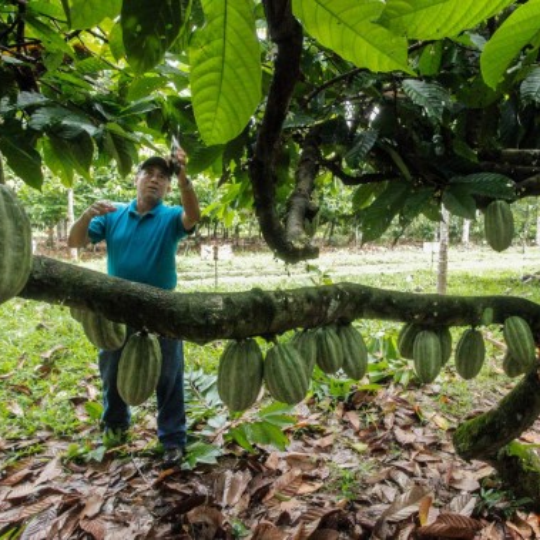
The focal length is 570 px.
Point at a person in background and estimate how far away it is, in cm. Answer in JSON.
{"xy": [154, 267], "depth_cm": 324.4}
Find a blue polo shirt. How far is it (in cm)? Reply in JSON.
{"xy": [141, 242], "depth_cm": 323.8}
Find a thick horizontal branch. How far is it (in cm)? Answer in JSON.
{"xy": [261, 304], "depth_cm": 146.6}
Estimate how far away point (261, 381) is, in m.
1.576
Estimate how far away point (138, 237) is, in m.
3.244
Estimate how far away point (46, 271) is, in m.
1.267
